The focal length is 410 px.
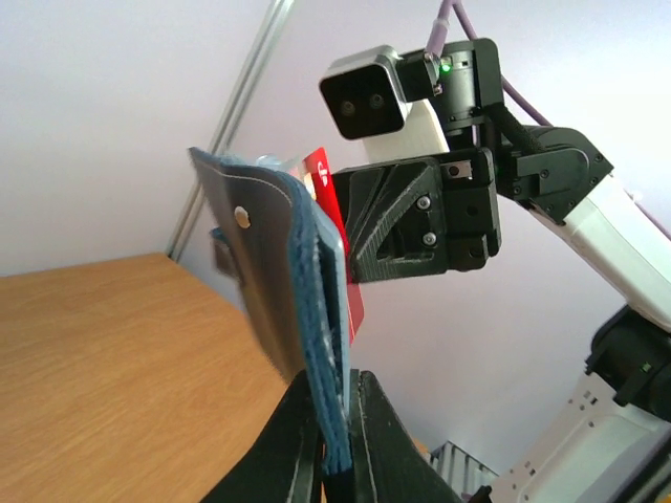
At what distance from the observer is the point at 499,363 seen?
75.7cm

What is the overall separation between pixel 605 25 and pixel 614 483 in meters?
0.739

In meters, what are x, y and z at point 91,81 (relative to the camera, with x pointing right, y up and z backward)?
(-0.346, 0.241, -0.585)

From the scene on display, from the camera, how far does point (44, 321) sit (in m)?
0.587

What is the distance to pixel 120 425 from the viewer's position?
0.501 metres

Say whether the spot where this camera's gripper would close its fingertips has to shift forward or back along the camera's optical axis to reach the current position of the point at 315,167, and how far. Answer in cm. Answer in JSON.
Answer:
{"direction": "forward", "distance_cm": 6.3}

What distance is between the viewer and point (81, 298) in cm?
66.8

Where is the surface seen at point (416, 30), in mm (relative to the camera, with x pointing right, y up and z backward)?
(154, 397, -743)

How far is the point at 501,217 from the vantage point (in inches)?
28.50

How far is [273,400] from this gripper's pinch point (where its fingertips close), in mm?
623

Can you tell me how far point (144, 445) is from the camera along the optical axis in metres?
0.492

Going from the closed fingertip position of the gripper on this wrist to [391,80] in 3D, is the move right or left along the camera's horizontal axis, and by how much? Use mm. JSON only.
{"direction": "right", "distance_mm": 30}

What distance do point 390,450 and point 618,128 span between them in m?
0.767

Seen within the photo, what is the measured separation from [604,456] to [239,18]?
853 mm

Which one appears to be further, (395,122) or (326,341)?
(395,122)

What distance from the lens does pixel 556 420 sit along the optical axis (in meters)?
0.450

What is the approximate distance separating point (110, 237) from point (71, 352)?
0.929ft

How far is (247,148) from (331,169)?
19.6cm

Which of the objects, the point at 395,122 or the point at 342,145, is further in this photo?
the point at 342,145

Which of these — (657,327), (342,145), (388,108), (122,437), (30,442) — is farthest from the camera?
(342,145)

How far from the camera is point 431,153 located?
0.250m

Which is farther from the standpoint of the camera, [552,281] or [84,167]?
[552,281]

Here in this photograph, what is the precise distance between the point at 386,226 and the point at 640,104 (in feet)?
2.165

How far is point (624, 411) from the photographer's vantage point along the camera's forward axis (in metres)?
0.386

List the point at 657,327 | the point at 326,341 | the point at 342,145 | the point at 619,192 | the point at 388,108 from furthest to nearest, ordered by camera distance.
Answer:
the point at 342,145, the point at 657,327, the point at 619,192, the point at 388,108, the point at 326,341

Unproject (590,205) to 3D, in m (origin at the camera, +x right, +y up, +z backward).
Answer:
(0.197, 0.032, -0.309)

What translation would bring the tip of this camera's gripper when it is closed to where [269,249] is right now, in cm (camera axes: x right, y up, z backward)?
(-1.7, 3.3, -1.4)
